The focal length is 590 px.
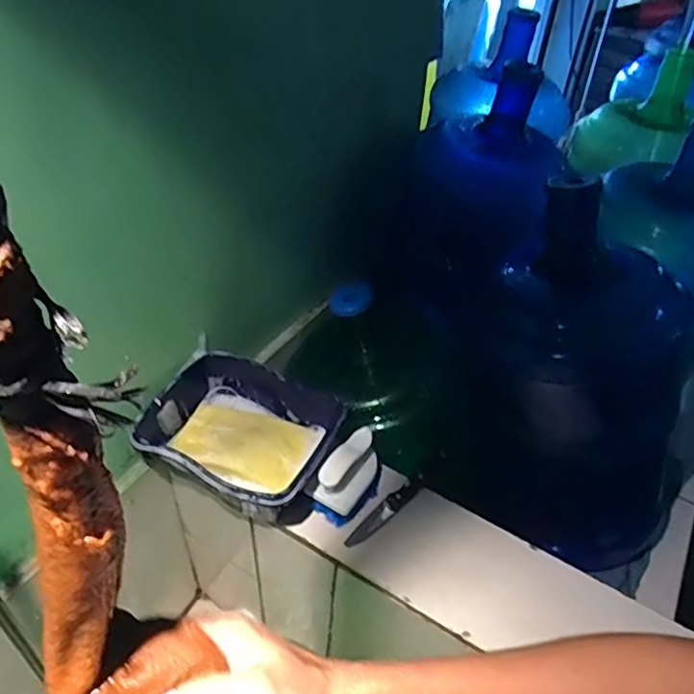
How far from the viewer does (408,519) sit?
663 mm

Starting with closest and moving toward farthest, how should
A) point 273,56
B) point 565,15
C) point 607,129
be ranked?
point 607,129 → point 273,56 → point 565,15

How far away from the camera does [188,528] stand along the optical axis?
2.712 ft

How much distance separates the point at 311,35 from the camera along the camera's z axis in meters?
1.094

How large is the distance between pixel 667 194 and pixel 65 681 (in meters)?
0.867

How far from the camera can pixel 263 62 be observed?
115.6 centimetres

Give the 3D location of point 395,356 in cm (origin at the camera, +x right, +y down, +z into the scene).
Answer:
(8.0, 1.5, 97.4)

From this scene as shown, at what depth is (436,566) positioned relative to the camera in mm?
619

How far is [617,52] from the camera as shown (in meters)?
1.973

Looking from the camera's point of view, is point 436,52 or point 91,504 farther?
point 436,52

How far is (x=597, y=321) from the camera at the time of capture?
0.683m

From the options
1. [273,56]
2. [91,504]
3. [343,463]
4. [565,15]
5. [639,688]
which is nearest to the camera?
[91,504]

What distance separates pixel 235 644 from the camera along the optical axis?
0.351 metres

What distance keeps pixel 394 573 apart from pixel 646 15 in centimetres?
220.0

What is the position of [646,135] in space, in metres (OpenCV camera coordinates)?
(0.508, -0.360, 1.004)

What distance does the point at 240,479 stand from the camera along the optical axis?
25.76 inches

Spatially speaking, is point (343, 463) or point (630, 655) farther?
point (343, 463)

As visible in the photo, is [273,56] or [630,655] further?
[273,56]

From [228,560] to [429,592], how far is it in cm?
34.6

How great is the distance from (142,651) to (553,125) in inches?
40.48

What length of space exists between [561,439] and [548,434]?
18 millimetres

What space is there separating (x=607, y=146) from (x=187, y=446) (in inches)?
33.42

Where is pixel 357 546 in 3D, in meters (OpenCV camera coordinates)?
(0.011, 0.215, 0.638)
